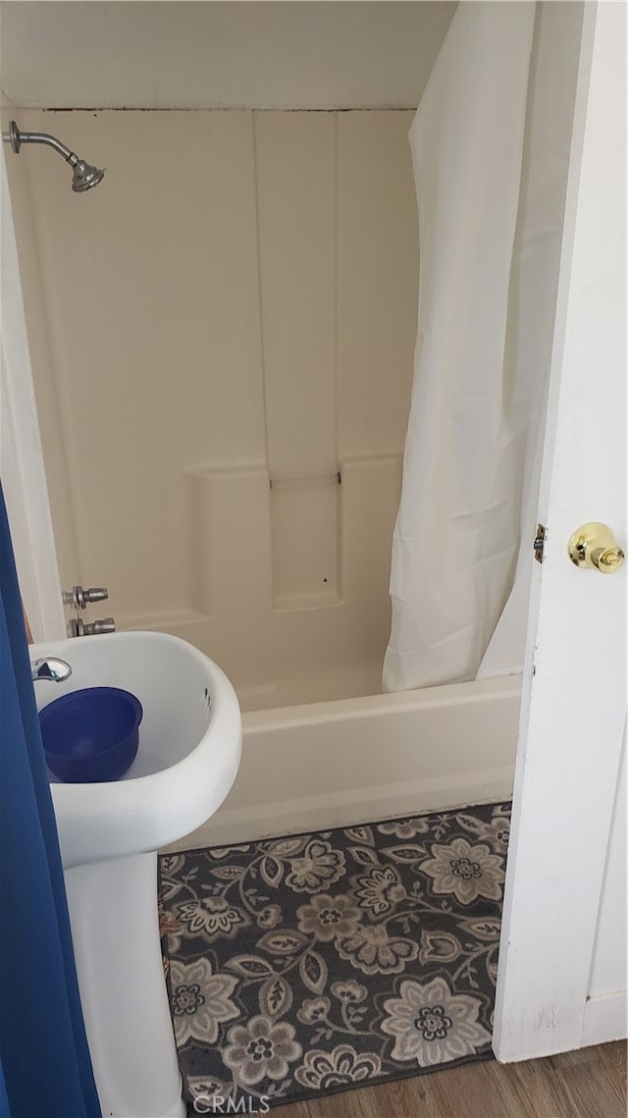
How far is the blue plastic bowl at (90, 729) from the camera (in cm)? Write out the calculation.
Endpoints: (39, 719), (142, 719)
Actual span ~ 14.8 cm
Apparent span = 142 - 39 = 103 px
Focal length ~ 820 px
Depth = focal length * actual span / apparent span = 820 * 14.8 / 103 = 117.8 cm
